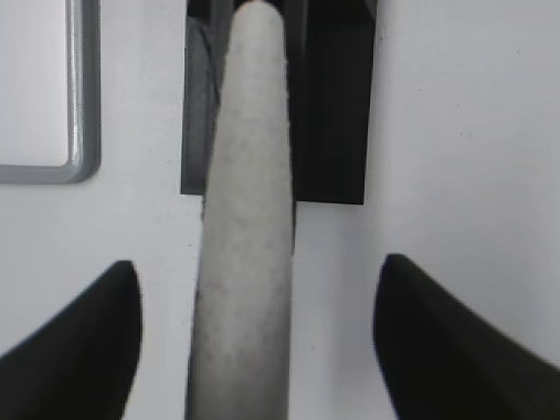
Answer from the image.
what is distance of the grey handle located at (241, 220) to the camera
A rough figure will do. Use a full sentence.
The scene depth at the grey handle located at (241, 220) is 94 mm.
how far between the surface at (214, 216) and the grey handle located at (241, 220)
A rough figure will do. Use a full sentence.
The distance of the surface at (214, 216) from the grey handle located at (241, 220) is about 6 mm.
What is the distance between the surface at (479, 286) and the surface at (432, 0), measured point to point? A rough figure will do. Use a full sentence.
From the surface at (479, 286) to the surface at (432, 0) it is 121 mm.
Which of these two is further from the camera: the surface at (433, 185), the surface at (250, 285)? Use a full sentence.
Between the surface at (433, 185) and the surface at (250, 285), the object deeper in the scene is the surface at (433, 185).
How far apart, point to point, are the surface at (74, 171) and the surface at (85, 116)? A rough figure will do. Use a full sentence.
The surface at (74, 171) and the surface at (85, 116) sit about 24 mm from each other.
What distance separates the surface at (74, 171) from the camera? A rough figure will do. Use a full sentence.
From the lens, the surface at (74, 171) is about 229 mm away.
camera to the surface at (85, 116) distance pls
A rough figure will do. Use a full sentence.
Relative to the camera, the surface at (85, 116) sits at a depth of 226 mm.
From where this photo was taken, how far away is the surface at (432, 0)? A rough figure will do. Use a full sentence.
Relative to the camera, the surface at (432, 0) sits at a depth of 220 mm.
